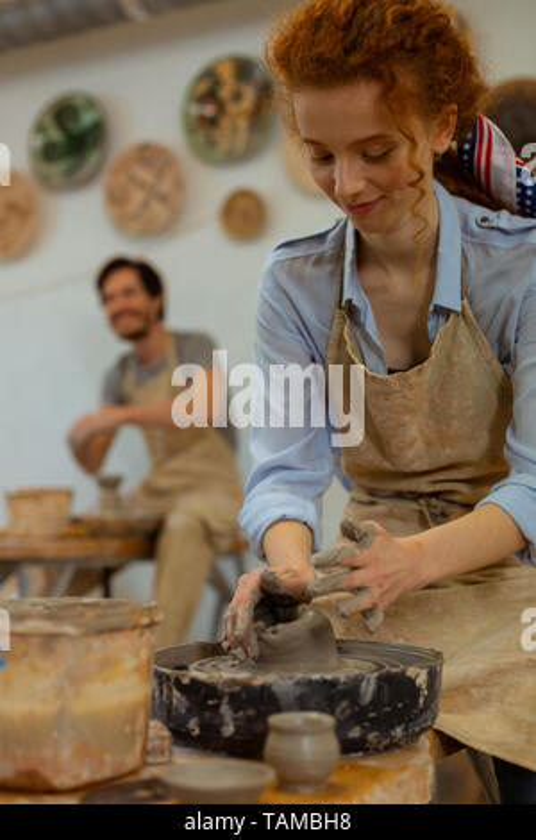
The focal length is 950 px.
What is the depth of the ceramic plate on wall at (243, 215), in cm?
452.0
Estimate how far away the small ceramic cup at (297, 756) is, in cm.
88.2
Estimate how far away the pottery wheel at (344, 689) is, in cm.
102.7
